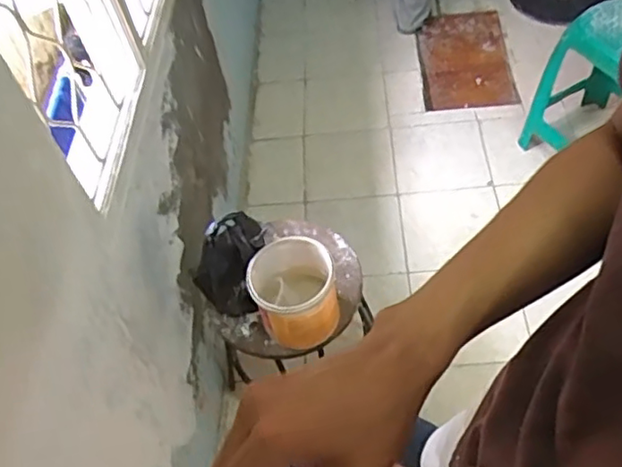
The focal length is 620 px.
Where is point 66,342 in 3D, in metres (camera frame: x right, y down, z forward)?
(-0.340, 0.152, 0.874)

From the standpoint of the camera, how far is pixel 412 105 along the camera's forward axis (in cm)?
233.0

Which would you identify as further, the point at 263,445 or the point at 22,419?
the point at 22,419

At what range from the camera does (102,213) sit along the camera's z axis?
1.04m

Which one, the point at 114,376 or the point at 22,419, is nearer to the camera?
the point at 22,419

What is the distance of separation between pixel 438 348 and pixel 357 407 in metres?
0.06

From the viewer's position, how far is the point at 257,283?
121.7 centimetres

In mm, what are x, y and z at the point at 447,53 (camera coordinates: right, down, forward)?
(529, -699, 2389)

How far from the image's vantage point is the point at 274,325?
112.4cm

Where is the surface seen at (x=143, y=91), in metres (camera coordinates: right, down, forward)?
(-0.343, -0.290, 1.285)

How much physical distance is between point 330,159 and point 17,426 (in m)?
1.51

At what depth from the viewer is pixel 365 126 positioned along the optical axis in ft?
7.33

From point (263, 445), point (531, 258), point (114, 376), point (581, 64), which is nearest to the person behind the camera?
point (263, 445)

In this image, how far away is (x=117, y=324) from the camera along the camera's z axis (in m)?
1.05

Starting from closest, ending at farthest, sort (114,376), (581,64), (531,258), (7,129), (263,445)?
(263,445) → (531,258) → (7,129) → (114,376) → (581,64)

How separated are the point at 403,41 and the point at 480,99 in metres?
0.54

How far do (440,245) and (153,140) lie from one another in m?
0.92

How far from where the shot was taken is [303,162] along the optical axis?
2.13m

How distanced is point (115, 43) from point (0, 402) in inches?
29.79

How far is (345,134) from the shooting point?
7.284 ft

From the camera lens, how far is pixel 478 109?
2.19 metres

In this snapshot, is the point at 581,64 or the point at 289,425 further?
the point at 581,64

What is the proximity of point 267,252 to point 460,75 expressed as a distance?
1468mm
